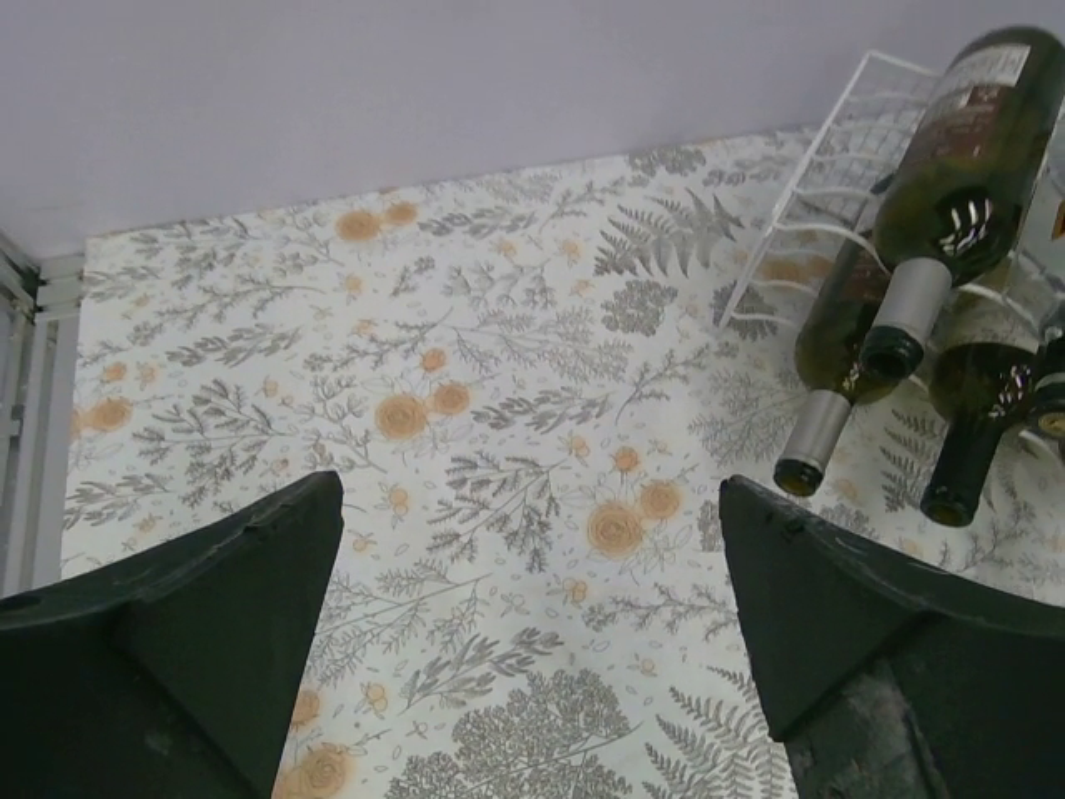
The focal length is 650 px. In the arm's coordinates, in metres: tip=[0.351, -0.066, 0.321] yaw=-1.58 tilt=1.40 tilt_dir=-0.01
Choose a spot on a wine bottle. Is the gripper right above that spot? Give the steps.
Wine bottle: pixel (841, 317)
Going straight down, the gripper lands at: (514, 680)
Error right in the picture: about 0.215 m
Error up in the picture: about 0.216 m
Picture right, in the arm's axes = (cos(yaw), sin(yaw)) = (cos(-1.58), sin(-1.58)) = (-0.009, -1.000)
Picture up, in the arm's axes = (-sin(yaw), cos(yaw)) = (1.000, -0.009)
Move = error right * picture right + error up * picture up = 0.215 * (-0.009, -1.000) + 0.216 * (1.000, -0.009) = (0.214, -0.217) m
Target = tip + move = (0.351, -0.066) + (0.214, -0.217) = (0.565, -0.283) m
Length of the move = sqrt(0.214^2 + (-0.217)^2) = 0.305 m
Lined up (within 0.02 m)? 0.305 >= 0.02, so no
